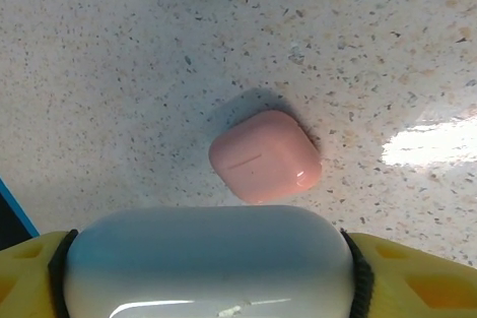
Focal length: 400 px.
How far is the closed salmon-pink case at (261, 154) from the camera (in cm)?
19.8
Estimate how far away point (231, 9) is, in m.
0.19
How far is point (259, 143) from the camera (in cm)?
19.2
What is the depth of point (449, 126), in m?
0.16
